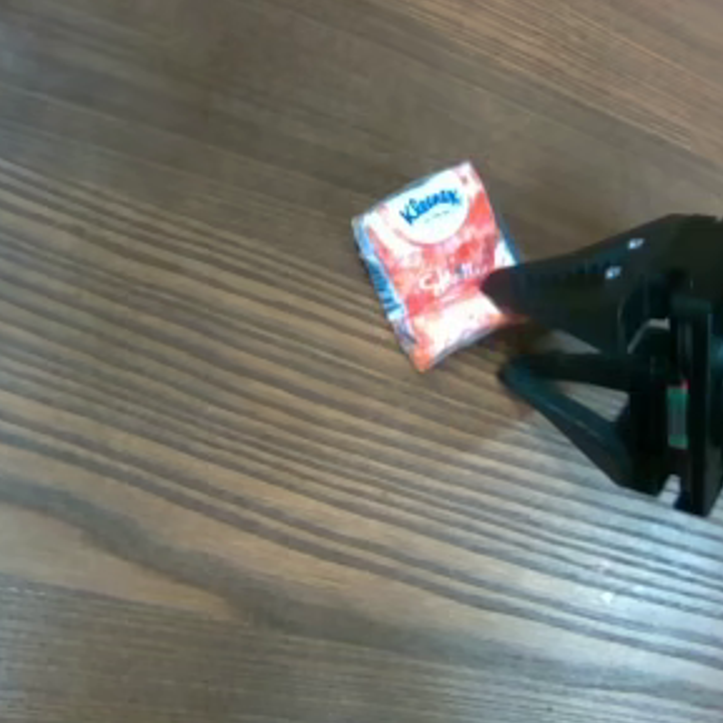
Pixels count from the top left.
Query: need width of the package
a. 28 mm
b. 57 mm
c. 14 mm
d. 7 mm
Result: b
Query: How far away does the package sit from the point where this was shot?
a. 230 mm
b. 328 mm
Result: b
